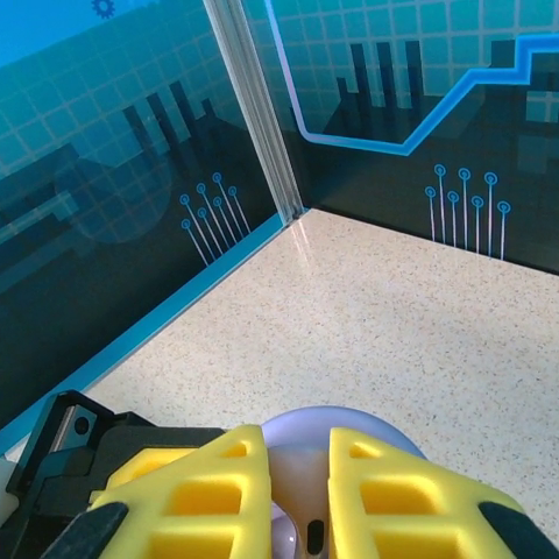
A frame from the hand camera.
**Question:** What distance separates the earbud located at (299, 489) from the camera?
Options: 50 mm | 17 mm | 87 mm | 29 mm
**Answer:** 87 mm

